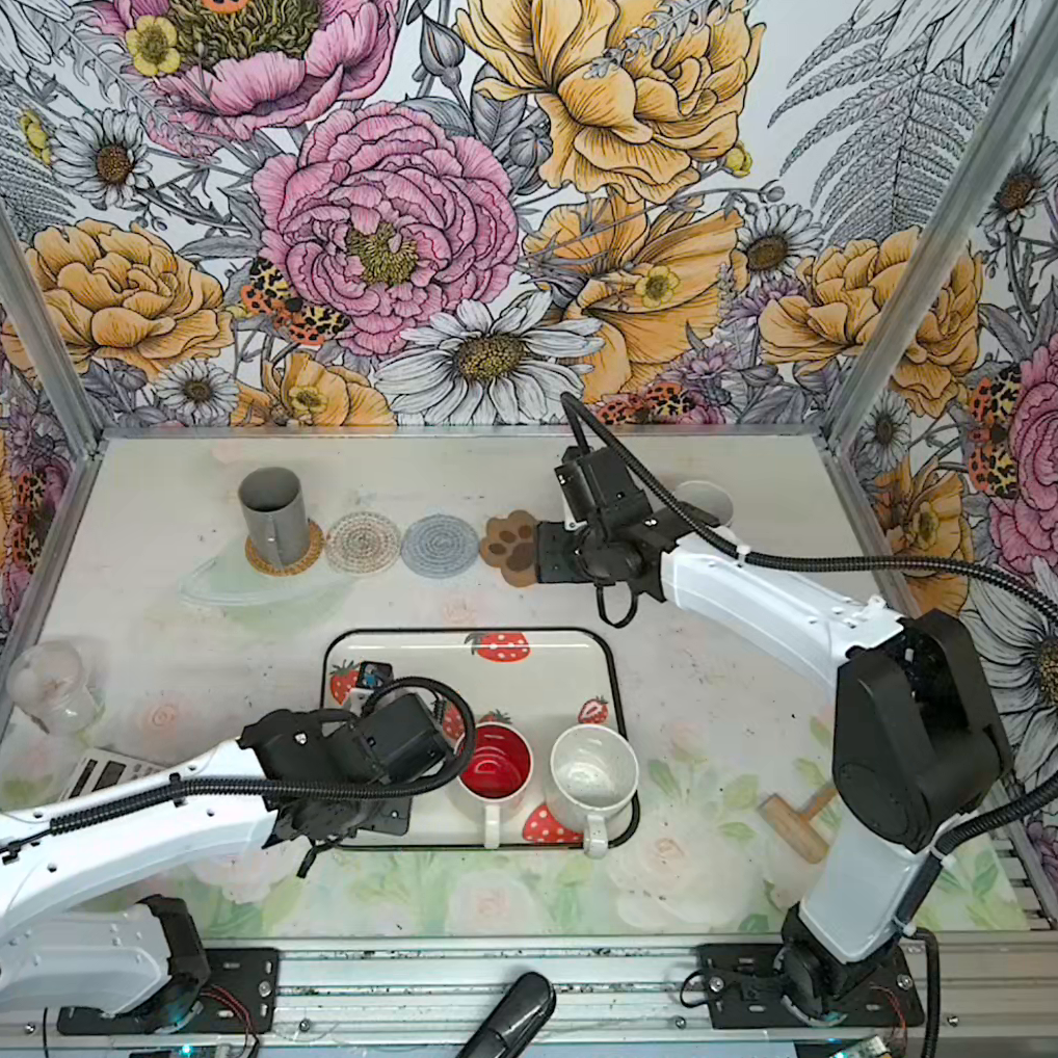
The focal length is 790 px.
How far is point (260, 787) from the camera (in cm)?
52.9
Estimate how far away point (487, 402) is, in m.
1.256
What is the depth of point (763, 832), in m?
0.850
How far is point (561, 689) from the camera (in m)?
0.945
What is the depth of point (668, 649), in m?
1.003
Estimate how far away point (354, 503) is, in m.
1.160
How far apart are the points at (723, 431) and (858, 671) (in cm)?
87.3
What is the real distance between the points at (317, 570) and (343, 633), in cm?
11.5
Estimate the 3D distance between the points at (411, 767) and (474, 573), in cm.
48.0
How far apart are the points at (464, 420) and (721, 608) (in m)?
0.727
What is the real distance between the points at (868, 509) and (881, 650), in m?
0.808
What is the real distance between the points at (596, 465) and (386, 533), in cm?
44.4
